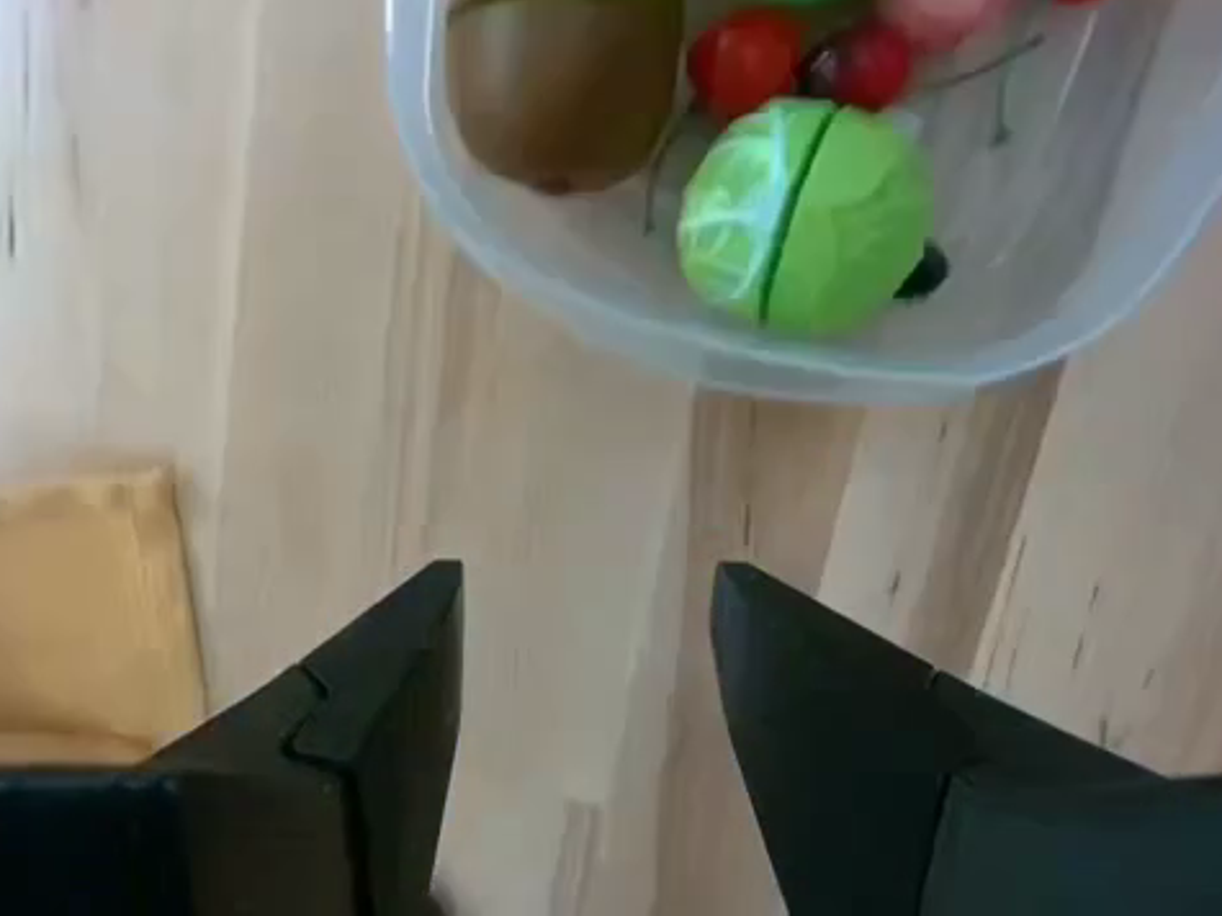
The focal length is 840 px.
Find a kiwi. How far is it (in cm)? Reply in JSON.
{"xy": [559, 55], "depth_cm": 16.9}
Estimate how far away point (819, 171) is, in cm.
17.3
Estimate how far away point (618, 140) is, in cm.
18.4
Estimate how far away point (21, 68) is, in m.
0.240
